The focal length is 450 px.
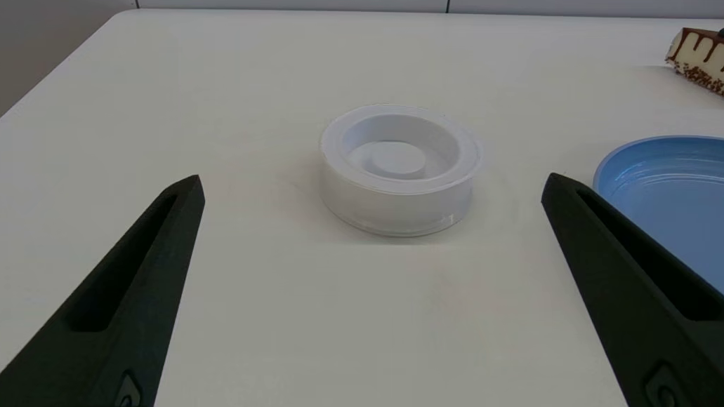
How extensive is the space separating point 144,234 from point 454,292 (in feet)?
0.613

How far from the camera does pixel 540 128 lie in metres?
0.380

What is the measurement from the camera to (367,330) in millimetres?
225

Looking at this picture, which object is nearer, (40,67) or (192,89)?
(192,89)

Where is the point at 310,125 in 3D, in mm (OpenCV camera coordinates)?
(-42, -63, 369)

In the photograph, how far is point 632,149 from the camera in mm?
313

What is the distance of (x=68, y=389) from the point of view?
60 millimetres

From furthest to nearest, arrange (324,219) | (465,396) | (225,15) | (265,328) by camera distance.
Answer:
1. (225,15)
2. (324,219)
3. (265,328)
4. (465,396)

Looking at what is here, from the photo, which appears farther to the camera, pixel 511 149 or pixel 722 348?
pixel 511 149

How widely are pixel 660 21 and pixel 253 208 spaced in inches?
23.52

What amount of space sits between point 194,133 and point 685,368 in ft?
1.140

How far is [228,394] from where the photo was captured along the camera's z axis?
0.197 metres

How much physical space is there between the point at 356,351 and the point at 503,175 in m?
0.177

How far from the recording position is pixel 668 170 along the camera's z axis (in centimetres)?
32.8

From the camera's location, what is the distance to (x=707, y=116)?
1.329ft

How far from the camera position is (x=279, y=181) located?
0.312 m

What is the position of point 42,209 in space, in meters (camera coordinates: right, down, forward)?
(-0.206, 0.004, 0.281)

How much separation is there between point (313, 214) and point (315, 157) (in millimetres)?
63

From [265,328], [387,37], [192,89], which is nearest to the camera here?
[265,328]

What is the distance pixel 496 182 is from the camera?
0.322 meters

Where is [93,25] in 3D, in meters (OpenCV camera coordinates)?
(-0.352, -0.234, 0.578)

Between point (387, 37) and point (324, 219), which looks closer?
point (324, 219)

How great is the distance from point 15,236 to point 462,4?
546 mm
